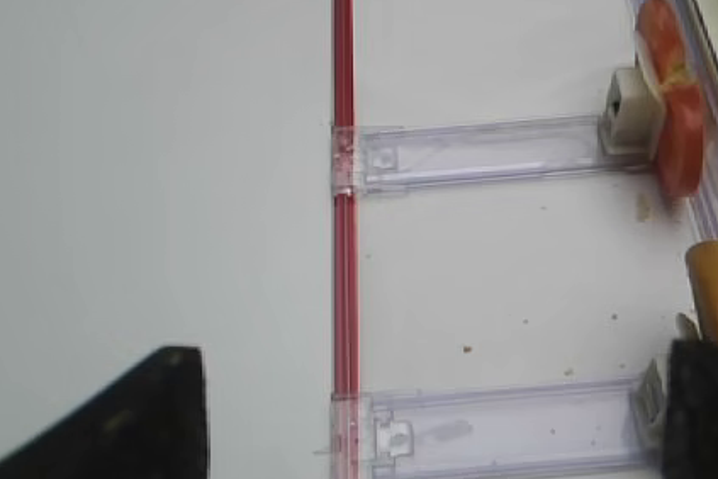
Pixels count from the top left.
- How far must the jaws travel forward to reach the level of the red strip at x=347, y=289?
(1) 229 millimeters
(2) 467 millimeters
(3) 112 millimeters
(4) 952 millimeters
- (1)
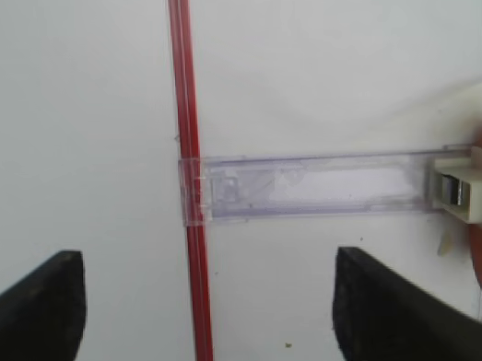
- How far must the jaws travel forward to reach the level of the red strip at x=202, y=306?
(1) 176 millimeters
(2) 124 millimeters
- (2)
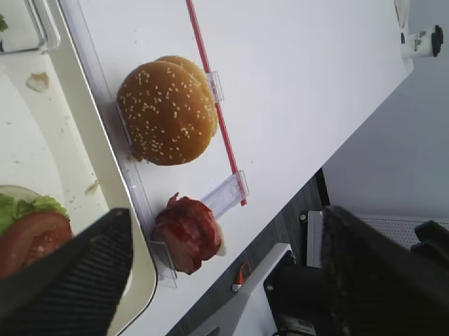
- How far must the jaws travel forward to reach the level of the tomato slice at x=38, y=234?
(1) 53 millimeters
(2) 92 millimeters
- (2)
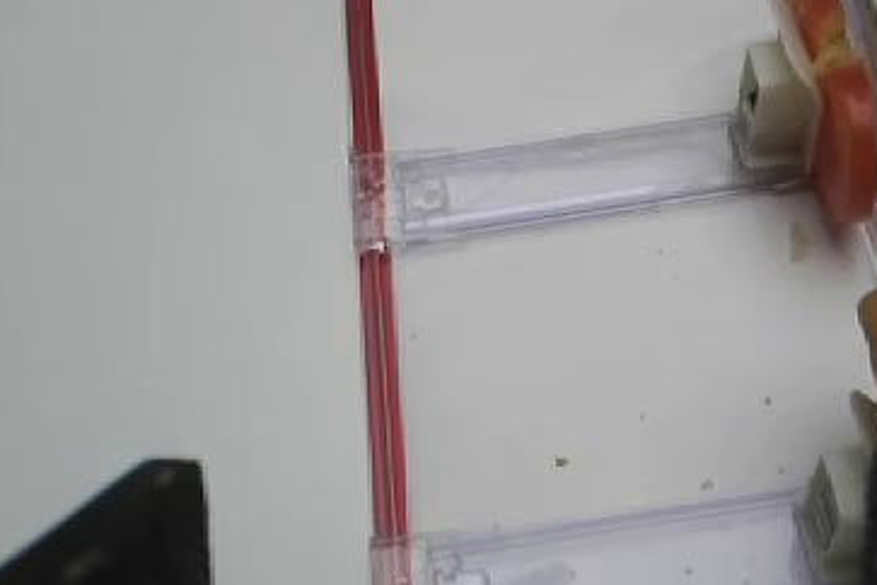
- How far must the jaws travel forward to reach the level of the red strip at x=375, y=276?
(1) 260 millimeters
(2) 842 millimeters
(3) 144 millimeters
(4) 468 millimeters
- (1)
